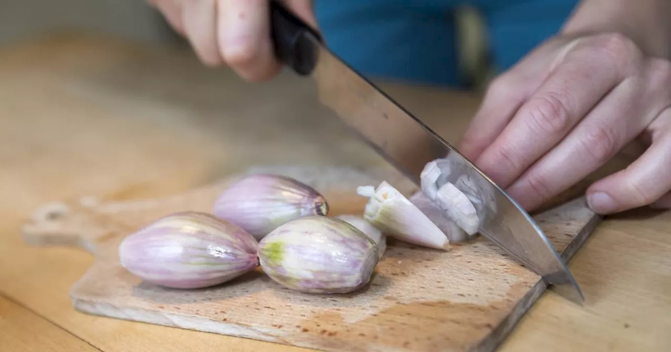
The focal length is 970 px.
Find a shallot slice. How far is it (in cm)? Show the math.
Pixel: (400, 217)
Endpoints: (357, 188), (447, 249)
Size in the image = √((447 − 357)² + (249 − 188)²) = 109 px
Actual size ≈ 4.2 cm
Depth = focal length × actual size ÷ size in the image = 970 × 4.2 ÷ 109 = 37.4 cm
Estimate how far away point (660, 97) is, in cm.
39.9
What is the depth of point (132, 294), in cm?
37.5
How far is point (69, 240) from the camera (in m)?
0.437
